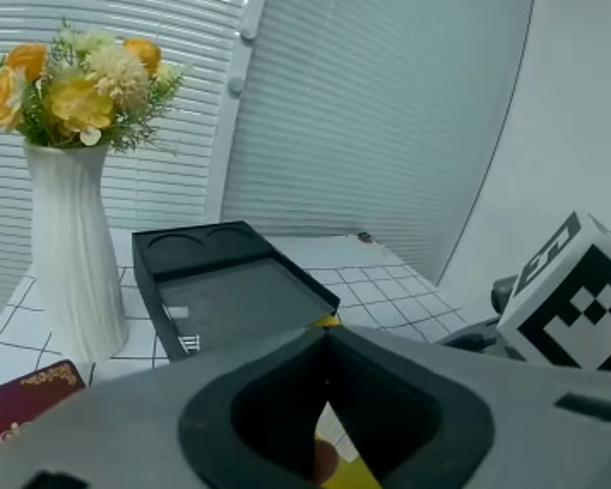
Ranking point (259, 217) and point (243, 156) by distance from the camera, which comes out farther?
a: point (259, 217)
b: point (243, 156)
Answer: a
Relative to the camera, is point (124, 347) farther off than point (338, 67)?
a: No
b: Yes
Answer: a
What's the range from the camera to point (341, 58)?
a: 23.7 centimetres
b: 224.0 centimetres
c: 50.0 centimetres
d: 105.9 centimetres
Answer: c
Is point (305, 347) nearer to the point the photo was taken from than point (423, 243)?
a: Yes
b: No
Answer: a
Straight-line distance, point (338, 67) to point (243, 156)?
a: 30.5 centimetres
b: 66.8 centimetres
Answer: a
